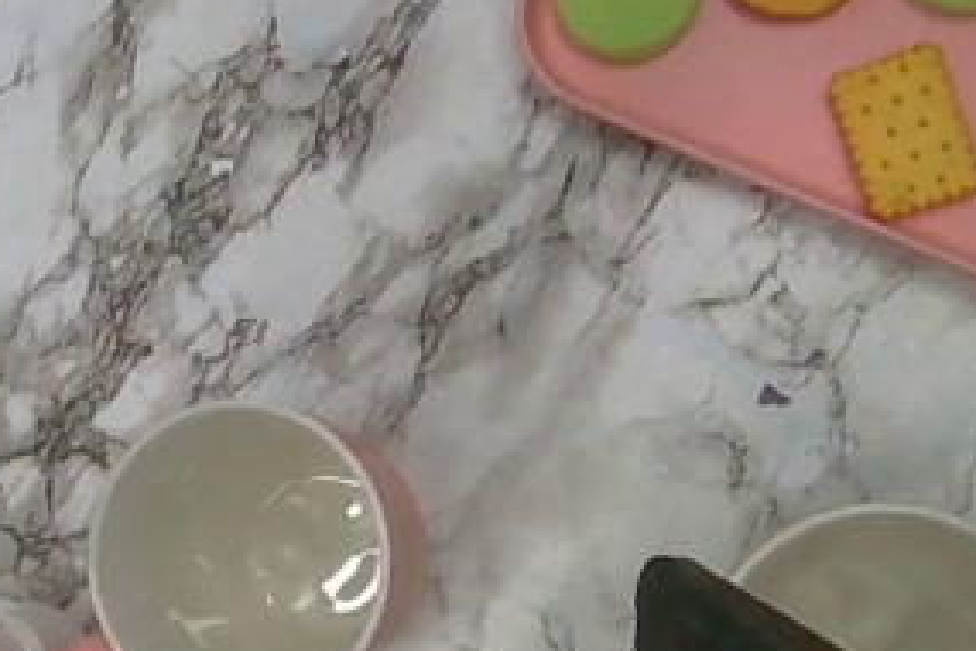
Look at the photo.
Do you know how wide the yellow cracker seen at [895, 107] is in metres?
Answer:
0.033
